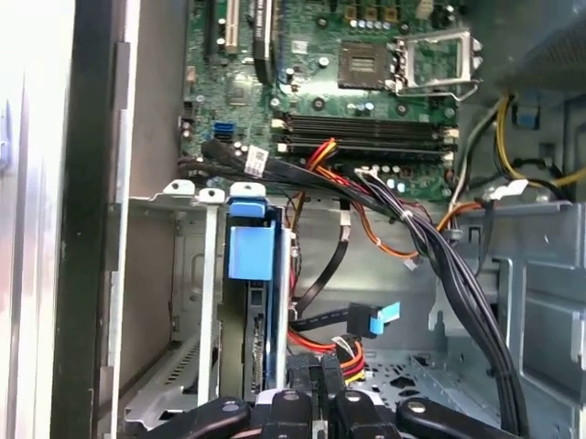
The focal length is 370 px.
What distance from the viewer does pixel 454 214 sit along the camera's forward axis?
0.303 m

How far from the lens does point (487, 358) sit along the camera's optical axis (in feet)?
0.688

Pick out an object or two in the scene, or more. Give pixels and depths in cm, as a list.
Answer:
- disk (252, 264): 18.0 cm
- blue plug (380, 318): 20.3 cm

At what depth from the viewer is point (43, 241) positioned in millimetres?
333

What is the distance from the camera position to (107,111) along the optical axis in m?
0.164

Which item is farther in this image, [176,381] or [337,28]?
[337,28]

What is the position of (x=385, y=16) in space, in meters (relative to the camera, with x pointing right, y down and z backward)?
(0.085, -0.186, -0.323)

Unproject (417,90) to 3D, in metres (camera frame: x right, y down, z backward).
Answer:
(0.112, -0.118, -0.320)

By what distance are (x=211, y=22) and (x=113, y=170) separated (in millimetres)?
214

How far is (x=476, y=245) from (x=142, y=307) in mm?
254

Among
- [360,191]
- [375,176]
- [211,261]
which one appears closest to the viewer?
[211,261]

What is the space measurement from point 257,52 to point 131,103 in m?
0.119

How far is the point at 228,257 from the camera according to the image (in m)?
0.183

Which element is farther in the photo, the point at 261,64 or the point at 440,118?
the point at 440,118

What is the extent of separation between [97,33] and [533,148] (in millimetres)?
358

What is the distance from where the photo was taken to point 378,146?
31.5cm

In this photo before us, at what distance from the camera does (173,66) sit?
294mm

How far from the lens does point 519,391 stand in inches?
7.85
